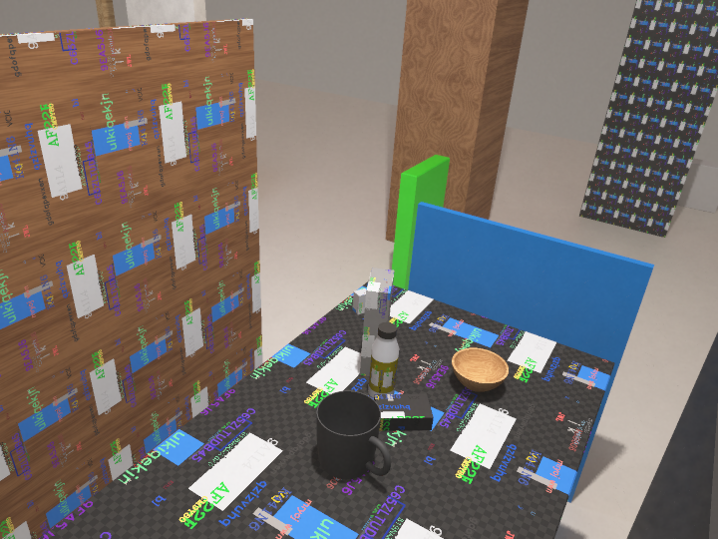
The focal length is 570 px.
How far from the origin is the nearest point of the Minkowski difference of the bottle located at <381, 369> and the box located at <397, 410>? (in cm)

1.5 centimetres

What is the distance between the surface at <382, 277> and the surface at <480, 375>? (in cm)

25.5 centimetres

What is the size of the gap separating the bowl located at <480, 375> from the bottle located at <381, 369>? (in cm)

10.0 centimetres

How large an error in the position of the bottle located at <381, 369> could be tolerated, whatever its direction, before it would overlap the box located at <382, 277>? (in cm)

1.2 centimetres

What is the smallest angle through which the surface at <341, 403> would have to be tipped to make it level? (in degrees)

89 degrees

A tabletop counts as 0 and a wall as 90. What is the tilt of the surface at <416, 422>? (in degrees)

88 degrees

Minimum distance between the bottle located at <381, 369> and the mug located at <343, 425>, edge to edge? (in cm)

9.3 centimetres

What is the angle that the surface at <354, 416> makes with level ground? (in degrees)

87 degrees

